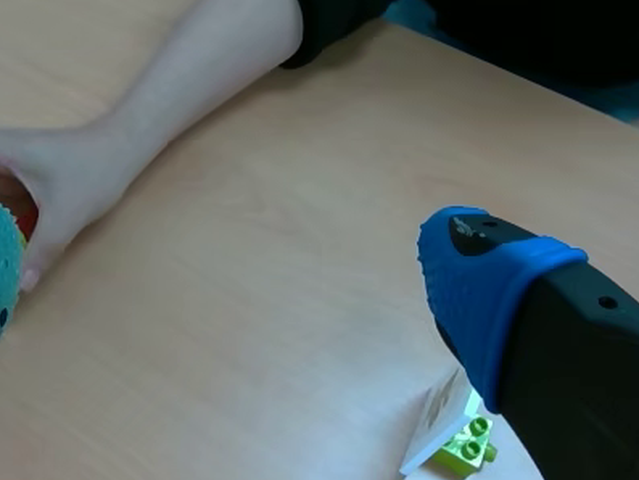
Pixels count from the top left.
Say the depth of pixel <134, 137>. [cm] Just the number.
42.3
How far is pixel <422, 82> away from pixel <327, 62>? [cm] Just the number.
9.1
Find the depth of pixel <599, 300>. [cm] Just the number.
8.8
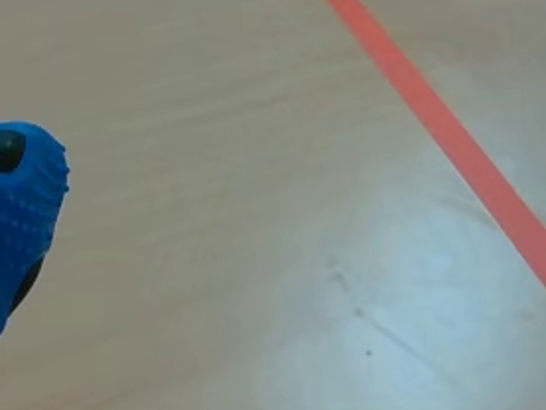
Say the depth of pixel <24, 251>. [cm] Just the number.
11.1
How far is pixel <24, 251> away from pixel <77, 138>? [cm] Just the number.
33.7
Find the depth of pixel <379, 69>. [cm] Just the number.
46.6
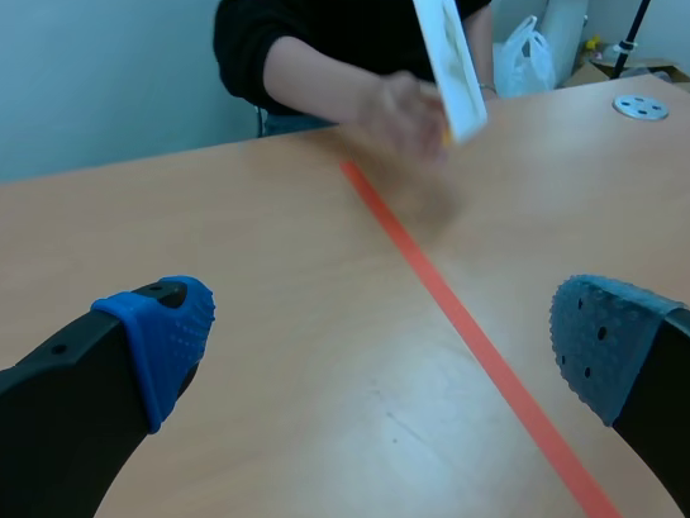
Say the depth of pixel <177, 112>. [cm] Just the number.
104.4
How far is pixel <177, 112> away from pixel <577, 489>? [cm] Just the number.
99.3
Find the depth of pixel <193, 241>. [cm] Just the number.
49.8
